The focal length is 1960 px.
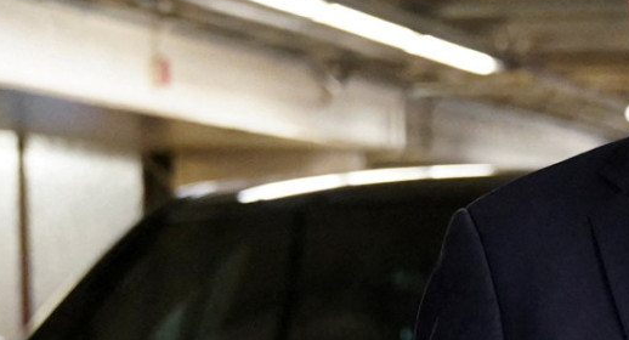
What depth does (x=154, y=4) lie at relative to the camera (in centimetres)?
1382

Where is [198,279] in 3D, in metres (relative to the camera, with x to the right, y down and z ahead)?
(-0.23, 0.22, 3.94)

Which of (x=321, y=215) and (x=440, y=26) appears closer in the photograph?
(x=321, y=215)

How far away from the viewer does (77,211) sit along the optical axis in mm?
18383

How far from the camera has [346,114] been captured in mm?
18393

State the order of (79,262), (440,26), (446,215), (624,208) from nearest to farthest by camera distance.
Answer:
(624,208) < (446,215) < (440,26) < (79,262)

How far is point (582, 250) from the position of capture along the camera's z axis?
163 cm

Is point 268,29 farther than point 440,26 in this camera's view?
Yes

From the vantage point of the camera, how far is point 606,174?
5.52 ft

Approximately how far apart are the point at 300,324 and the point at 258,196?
434 millimetres

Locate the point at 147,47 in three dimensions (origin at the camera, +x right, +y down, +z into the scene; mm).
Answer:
(-1215, -889, 14333)

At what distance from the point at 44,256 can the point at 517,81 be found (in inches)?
191

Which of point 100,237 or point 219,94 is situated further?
point 100,237

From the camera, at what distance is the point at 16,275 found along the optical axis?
17.6 metres

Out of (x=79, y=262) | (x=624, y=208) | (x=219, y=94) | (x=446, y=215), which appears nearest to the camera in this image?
(x=624, y=208)

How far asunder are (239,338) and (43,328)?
20.1 inches

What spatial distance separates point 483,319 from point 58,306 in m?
2.56

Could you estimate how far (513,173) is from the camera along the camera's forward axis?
12.7 ft

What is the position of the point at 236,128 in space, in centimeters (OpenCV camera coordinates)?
(-63, -34, 1587)

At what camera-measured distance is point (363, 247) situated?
3817mm

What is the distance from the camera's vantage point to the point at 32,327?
13.5 feet

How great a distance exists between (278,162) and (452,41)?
6.02 meters

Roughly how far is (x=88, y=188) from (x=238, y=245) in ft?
48.1
